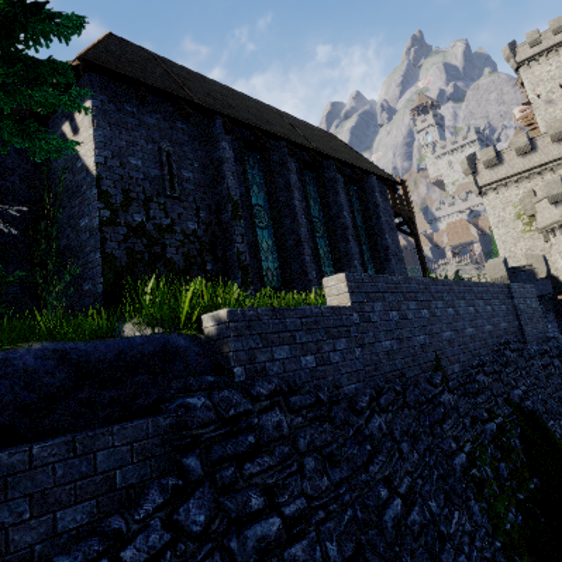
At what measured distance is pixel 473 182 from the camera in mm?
46021

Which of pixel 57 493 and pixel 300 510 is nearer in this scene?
pixel 57 493

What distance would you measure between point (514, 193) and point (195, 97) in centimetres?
4045

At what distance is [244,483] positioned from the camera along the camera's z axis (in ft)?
17.0

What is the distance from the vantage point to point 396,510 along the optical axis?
7.02 meters

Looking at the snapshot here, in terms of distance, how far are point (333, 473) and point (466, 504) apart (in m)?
3.68

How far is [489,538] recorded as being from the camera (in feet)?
28.3

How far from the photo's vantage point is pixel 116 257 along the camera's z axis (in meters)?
9.96

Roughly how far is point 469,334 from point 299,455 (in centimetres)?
771

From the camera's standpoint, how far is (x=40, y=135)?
516 centimetres

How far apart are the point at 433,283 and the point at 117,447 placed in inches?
342

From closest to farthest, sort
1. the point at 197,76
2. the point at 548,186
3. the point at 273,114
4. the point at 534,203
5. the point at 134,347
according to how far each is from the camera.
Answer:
the point at 134,347 < the point at 197,76 < the point at 273,114 < the point at 548,186 < the point at 534,203

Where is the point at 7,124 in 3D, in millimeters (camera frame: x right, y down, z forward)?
(-3096, -1776, 4828)

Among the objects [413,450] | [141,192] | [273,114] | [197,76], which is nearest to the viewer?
[413,450]

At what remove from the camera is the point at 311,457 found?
614cm

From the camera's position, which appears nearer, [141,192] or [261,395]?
[261,395]

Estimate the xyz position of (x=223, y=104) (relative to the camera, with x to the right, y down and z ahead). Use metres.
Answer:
(-1.90, -5.72, 14.02)

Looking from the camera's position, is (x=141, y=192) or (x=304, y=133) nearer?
(x=141, y=192)

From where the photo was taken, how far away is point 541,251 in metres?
42.7

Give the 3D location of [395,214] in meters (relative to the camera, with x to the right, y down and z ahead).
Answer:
(7.05, -4.27, 28.28)

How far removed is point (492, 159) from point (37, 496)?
4880 centimetres

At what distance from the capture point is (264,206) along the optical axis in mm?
14406

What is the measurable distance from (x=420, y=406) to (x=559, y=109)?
55.6 meters
